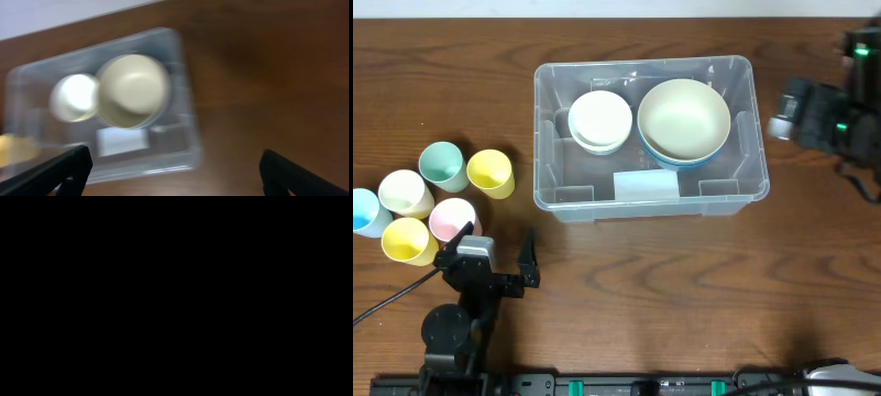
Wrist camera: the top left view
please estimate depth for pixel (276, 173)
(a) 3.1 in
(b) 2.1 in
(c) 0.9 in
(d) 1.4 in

(a)

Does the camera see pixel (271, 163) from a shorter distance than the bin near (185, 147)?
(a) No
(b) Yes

(b)

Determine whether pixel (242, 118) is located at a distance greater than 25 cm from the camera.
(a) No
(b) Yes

(b)

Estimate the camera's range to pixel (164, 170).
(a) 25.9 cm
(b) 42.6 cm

(b)

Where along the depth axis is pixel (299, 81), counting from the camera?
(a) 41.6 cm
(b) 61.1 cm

(a)

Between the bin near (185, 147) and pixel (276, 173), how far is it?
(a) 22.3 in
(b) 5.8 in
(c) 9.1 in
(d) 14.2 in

(d)

